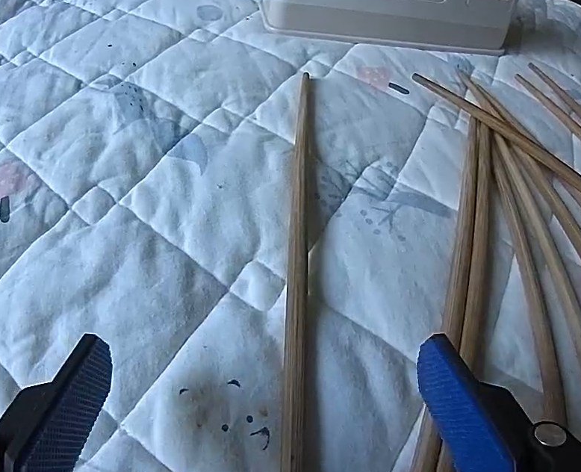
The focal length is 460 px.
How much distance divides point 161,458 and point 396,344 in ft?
0.282

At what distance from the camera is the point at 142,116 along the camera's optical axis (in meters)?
0.217

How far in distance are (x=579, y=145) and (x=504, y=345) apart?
17.9 centimetres

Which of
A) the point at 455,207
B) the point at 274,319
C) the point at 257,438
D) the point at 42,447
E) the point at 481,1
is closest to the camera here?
the point at 42,447

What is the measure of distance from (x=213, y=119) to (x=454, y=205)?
12.3cm

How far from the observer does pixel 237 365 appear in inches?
5.63

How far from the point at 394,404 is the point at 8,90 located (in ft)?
0.844

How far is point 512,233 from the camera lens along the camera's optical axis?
19.2 cm

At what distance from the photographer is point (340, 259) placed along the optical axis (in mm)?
174

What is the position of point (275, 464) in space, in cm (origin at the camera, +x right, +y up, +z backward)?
(-0.4, -6.7, -12.4)

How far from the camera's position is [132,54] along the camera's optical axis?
0.254 m

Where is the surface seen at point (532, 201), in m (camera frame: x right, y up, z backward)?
(0.119, 0.016, -0.203)

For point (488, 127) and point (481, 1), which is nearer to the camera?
point (488, 127)

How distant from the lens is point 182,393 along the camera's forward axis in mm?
135

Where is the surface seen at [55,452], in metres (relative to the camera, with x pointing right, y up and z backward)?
(-0.044, -0.042, -0.072)

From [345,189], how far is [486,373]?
97 mm

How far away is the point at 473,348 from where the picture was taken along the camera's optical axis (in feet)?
0.502

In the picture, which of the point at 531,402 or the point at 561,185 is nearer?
the point at 531,402

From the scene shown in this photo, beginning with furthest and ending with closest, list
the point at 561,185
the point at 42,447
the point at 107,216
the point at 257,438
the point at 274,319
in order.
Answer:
1. the point at 561,185
2. the point at 107,216
3. the point at 274,319
4. the point at 257,438
5. the point at 42,447

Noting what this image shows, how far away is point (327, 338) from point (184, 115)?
13.3cm

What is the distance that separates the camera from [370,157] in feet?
0.706

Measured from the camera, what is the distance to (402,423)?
0.136 meters

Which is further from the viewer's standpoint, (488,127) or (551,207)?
(488,127)
